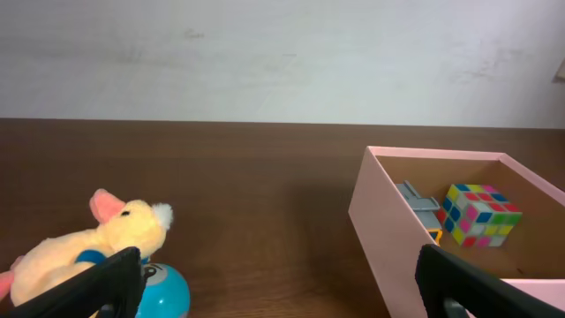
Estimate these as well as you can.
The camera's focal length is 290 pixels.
Which side of the frame, left or right, would you cut away to lose the blue ball at <165, 299> while keeping the multicoloured cube at <479, 216>? Answer: left
Coming at the multicoloured cube at <479, 216> from the side nearest the gripper: is that from the right or left in the image? Answer: left
Assuming the blue ball at <165, 299> and the multicoloured cube at <479, 216> were identical in real size, which would cover more pixels, the multicoloured cube at <479, 216> or the blue ball at <165, 299>? Answer: the blue ball
In a depth map from this camera where larger values mean farther, would the blue ball at <165, 299> have a smaller value than the multicoloured cube at <479, 216>? Answer: yes
If air were blown at the blue ball at <165, 299> from the photo's middle outward, which way would the blue ball at <165, 299> be pushed, right or left? Answer: left
